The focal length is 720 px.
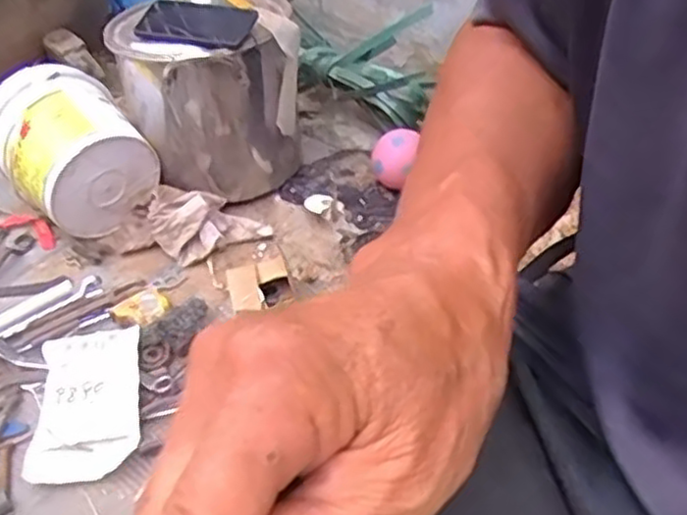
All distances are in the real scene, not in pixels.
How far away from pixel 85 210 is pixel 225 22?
1.106 ft

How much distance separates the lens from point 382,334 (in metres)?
0.176

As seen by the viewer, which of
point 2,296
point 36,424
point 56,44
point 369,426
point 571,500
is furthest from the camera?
point 56,44

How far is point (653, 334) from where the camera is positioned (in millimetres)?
249

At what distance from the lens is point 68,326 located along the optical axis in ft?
3.078

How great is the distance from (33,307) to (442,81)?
0.751m

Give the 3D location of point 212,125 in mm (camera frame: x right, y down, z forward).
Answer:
(-206, -208, 1120)

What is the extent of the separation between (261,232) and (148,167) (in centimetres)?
19.3

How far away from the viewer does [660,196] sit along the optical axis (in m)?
0.229

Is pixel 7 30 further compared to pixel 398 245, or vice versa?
pixel 7 30

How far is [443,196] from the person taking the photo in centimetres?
25.0

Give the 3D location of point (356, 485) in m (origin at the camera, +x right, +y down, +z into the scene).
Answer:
(0.003, 0.052, 0.167)

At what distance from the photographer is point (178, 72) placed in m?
0.976

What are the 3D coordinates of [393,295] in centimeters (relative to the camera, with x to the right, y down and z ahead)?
(1.3, 1.0, 19.5)

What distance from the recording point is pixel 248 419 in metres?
0.157

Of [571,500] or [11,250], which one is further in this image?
[11,250]

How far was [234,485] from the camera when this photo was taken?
152mm

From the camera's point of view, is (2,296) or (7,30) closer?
(2,296)

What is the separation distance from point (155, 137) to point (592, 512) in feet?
2.965

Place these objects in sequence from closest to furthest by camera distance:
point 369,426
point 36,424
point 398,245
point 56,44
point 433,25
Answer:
point 369,426
point 398,245
point 36,424
point 433,25
point 56,44

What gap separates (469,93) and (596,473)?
0.163 m

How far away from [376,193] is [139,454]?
1.753ft

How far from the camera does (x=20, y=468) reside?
78.4cm
